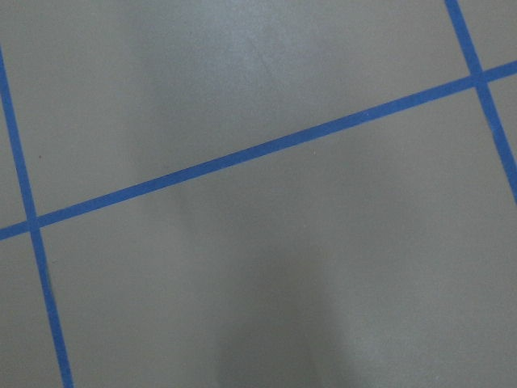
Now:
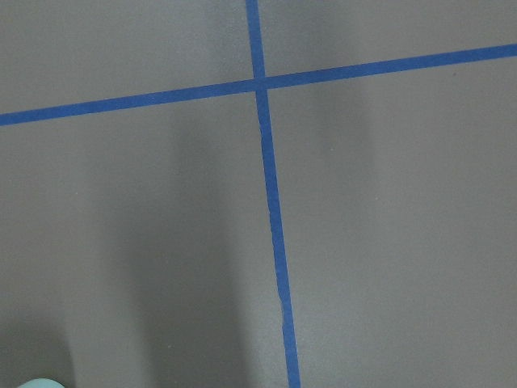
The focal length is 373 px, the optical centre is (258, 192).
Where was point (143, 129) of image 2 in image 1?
[360, 148]
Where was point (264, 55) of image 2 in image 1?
[473, 51]
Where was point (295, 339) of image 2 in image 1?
out of view
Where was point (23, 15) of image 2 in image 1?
[216, 61]
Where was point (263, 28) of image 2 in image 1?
[466, 26]
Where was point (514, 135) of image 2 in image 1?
out of view
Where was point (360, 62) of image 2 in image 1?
out of view
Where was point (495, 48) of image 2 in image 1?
out of view
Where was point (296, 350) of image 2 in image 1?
out of view
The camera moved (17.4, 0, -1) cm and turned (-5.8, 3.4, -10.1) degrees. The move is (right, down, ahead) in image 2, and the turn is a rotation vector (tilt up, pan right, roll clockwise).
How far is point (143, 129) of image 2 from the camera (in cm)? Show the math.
Same point in image 1: (360, 148)
Lens distortion: small
Without the rotation = (360, 148) rotated by (5.8, -3.4, 10.1) degrees = (347, 127)
Parallax in x = 347 − 143 = 204 px
Pixels from centre = 347 − 258 = 89 px
Depth = (focal length × move right − pixels from centre × move ahead) ÷ parallax = (373 × 17.4 − 89 × (-1)) ÷ 204 = (6490.2 − (-89)) ÷ 204 = 6579.2 ÷ 204 = 32.3 cm
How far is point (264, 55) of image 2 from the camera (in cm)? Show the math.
Same point in image 1: (473, 51)
Lens distortion: small
Without the rotation = (473, 51) rotated by (5.8, -3.4, 10.1) degrees = (477, 51)
Parallax in x = 477 − 264 = 213 px
Pixels from centre = 477 − 258 = 219 px
Depth = (focal length × move right − pixels from centre × move ahead) ÷ parallax = (373 × 17.4 − 219 × (-1)) ÷ 213 = (6490.2 − (-219)) ÷ 213 = 6709.2 ÷ 213 = 31.5 cm
